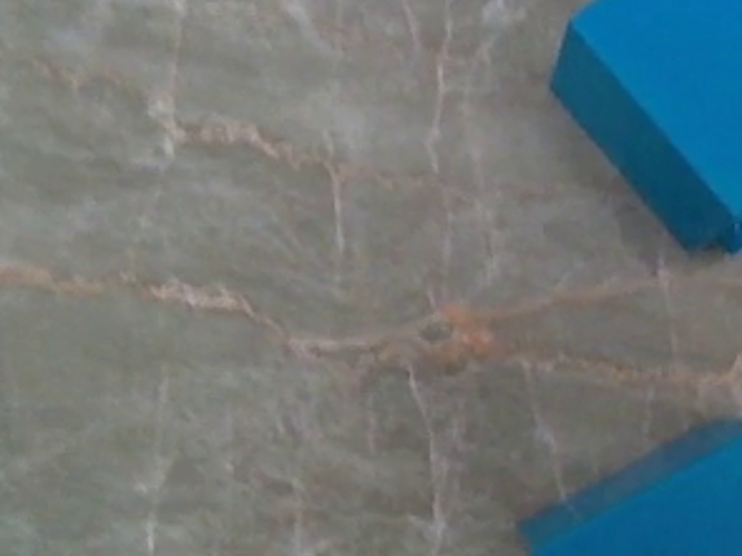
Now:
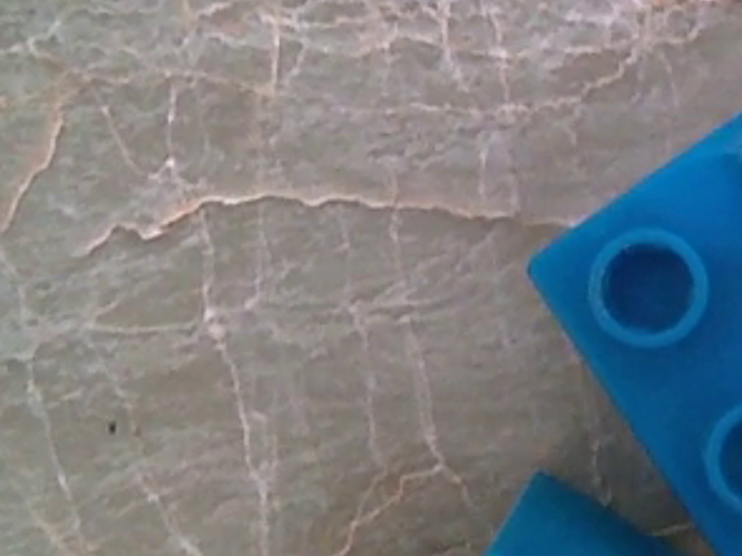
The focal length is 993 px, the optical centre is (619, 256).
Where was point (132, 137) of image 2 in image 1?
out of view
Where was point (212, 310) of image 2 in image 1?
out of view
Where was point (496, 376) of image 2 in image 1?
out of view
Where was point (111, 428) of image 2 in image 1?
out of view
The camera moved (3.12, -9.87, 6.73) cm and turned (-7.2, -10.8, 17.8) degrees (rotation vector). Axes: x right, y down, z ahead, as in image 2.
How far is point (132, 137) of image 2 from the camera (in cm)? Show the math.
Same point in image 1: out of view, so can't triangulate
Estimated depth ~ 10.4 cm
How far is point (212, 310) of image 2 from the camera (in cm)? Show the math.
Same point in image 1: out of view, so can't triangulate
Estimated depth ~ 10.3 cm
